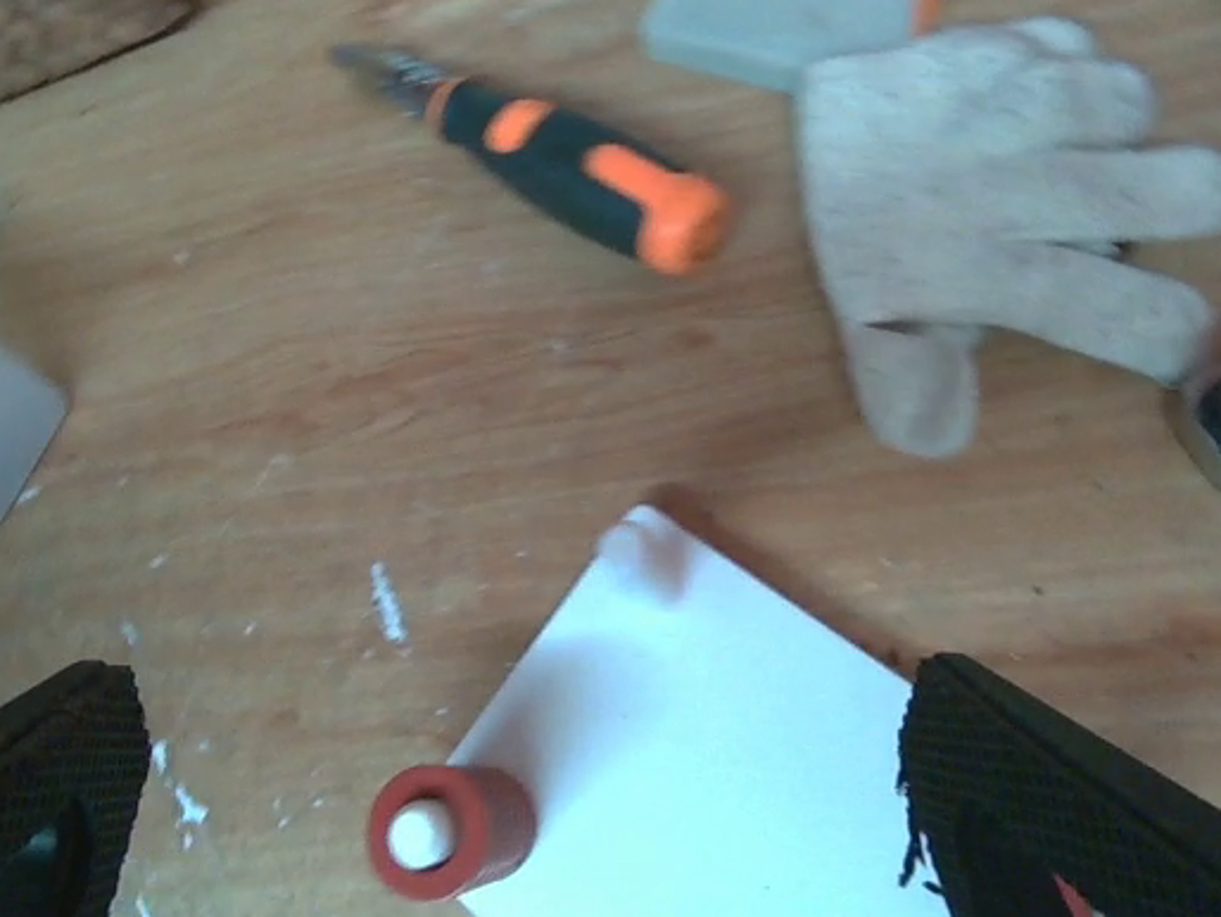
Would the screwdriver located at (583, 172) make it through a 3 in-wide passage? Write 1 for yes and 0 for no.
1
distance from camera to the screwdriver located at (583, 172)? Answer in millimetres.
It's 306 mm away.
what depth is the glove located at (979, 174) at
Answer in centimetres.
Its depth is about 28.7 cm.
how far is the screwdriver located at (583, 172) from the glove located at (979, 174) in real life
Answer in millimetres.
125 mm
